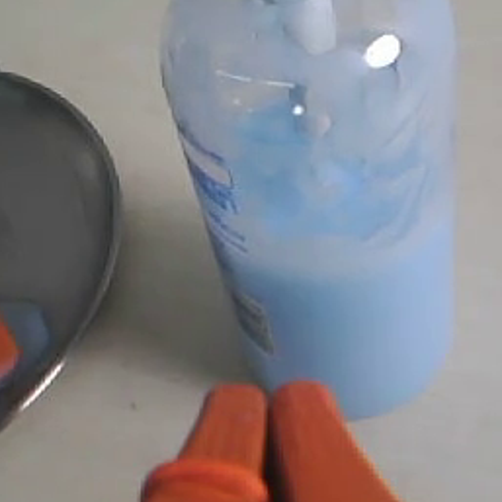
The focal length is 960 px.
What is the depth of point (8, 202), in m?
0.480
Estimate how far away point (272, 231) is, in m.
0.290
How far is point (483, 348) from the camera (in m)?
0.395
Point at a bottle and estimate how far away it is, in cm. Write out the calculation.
Position in the image: (317, 192)
Edges: (165, 89), (454, 89)
Span in the image = 454 - 165 = 289 px
Real span ~ 8.3 cm
Depth = focal length * real span / span in the image = 960 * 8.3 / 289 = 27.6 cm
